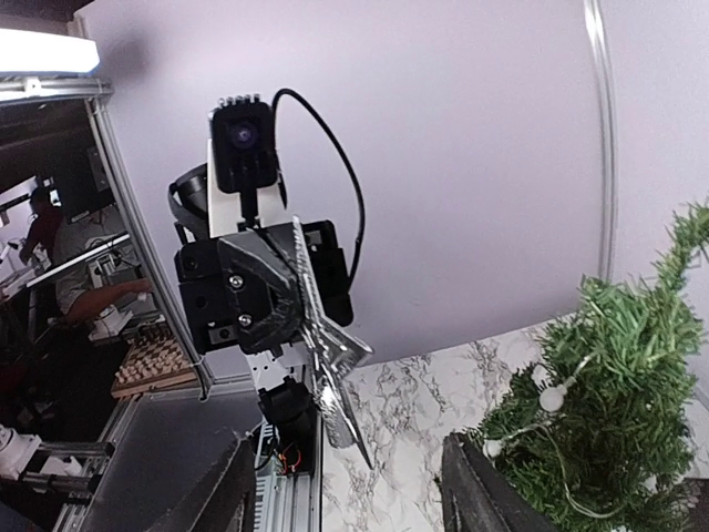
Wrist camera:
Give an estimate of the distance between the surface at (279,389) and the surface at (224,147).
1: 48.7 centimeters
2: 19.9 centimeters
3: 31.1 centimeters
1

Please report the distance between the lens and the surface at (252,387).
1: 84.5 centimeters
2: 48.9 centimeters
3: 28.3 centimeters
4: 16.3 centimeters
1

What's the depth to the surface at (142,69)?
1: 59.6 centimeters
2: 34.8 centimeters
1

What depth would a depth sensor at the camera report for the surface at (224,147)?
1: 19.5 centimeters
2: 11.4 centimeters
1

